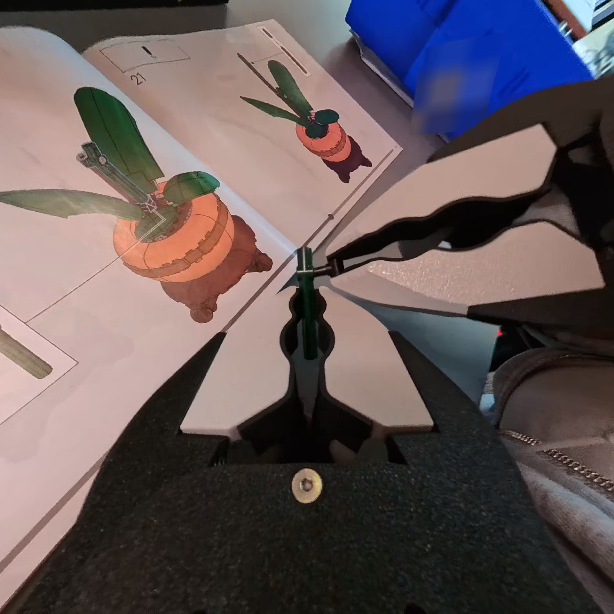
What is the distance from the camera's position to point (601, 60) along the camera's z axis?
407.3 centimetres

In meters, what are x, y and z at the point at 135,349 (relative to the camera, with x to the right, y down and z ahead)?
(-0.076, 0.019, 0.114)

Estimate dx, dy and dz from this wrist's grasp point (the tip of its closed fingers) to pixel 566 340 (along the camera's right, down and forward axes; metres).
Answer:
(0.158, 0.029, 0.013)

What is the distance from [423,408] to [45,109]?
0.201 m

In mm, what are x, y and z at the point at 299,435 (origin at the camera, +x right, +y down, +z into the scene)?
(-4, 66, 133)

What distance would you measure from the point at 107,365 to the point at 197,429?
0.237 feet

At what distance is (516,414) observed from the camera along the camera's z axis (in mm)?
158

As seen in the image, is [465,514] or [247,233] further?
[247,233]

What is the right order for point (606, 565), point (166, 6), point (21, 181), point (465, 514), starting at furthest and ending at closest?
point (166, 6), point (21, 181), point (606, 565), point (465, 514)

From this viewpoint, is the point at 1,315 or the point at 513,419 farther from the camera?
the point at 513,419

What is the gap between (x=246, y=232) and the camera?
14.4 cm

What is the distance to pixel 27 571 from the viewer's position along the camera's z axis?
0.082 metres

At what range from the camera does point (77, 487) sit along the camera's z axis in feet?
0.305

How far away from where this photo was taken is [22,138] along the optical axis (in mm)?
117

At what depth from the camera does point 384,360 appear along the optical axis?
8.3 cm

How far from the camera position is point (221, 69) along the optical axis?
19.7 cm

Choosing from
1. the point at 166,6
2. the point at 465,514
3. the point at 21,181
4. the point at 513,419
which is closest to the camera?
the point at 465,514

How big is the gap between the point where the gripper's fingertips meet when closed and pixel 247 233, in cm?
4.7

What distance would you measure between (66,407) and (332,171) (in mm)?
219

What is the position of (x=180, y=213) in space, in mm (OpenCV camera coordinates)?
(-65, -48, 133)

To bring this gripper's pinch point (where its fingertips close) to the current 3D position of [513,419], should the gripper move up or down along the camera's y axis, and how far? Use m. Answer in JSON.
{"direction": "down", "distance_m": 0.077}

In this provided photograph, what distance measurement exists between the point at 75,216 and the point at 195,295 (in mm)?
63

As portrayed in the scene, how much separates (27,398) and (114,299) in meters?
0.046

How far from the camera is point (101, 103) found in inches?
5.15

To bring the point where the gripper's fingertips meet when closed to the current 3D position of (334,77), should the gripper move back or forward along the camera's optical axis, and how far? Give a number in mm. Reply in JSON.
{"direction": "forward", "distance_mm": 117}

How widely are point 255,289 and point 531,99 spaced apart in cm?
13.9
